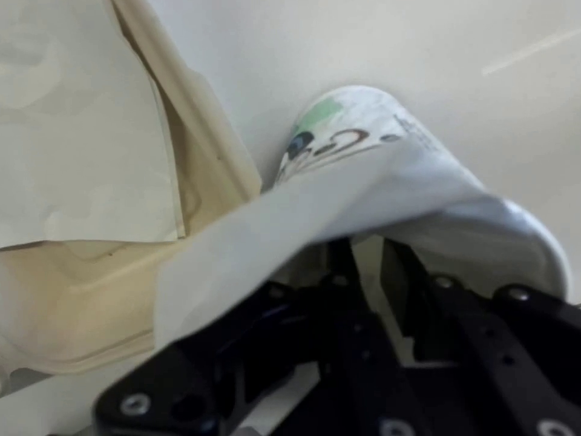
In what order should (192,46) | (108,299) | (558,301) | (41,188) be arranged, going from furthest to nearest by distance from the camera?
(108,299) > (41,188) > (192,46) > (558,301)

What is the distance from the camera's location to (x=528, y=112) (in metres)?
0.215

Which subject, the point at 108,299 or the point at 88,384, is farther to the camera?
the point at 88,384

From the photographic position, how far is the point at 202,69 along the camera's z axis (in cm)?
19.6

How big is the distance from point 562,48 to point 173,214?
196 millimetres

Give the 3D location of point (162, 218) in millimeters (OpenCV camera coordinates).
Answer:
(-66, 0, 226)

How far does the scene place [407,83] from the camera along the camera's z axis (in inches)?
8.04

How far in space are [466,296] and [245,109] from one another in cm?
13.0

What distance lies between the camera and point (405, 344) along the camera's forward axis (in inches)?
5.44

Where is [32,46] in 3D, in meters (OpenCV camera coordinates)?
(-0.107, -0.071, 0.184)

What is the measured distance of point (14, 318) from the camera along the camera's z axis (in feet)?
0.716

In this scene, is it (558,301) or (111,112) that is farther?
(111,112)

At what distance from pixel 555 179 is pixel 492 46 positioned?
82 millimetres

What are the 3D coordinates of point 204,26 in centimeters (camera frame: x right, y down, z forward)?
(-3.6, -8.1, 18.8)

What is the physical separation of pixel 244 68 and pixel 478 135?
11.7 centimetres

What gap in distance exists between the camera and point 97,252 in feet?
0.784

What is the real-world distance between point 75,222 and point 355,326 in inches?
7.00

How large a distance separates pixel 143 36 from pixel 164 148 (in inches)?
2.47

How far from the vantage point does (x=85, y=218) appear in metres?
0.224

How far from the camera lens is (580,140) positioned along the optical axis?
223 mm

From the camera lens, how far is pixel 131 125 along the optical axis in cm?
20.3

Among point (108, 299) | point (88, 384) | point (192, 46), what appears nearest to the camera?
point (192, 46)

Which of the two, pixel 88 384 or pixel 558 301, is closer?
pixel 558 301
